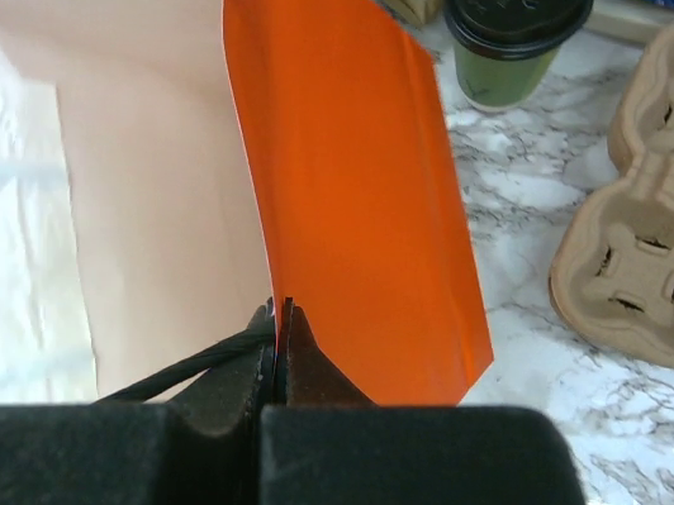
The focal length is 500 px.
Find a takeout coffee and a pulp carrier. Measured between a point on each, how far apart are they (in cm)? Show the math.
Takeout coffee: at (517, 25), depth ≈ 30.7 cm
Pulp carrier: at (640, 260), depth ≈ 33.1 cm
Difference in the image plane ≈ 17.4 cm
Depth difference = 33.1 − 30.7 = 2.4 cm
Total distance = √(difference in the image plane² + depth difference²) = √(17.4² + 2.4²) = 17.6 cm
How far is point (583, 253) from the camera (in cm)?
30.9
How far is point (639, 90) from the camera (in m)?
0.307
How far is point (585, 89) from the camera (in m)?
0.396
